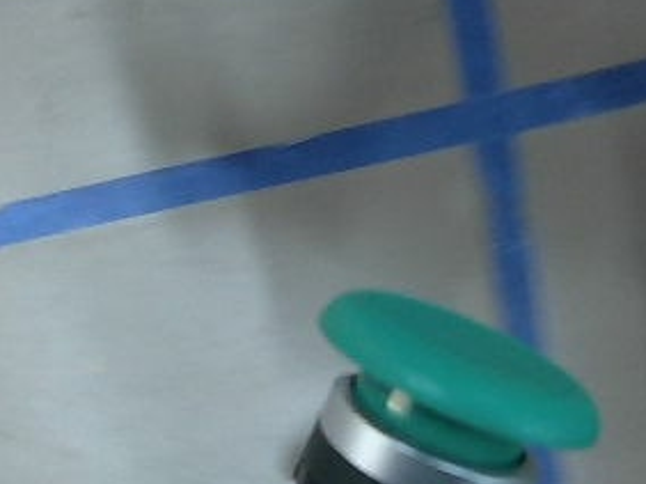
What's the biggest dimension of the green button at pixel (450, 386)? Report lengths in centimetres.
3.7cm
Depth to the green button at pixel (450, 386), please. Report lengths in centimetres.
13.5cm
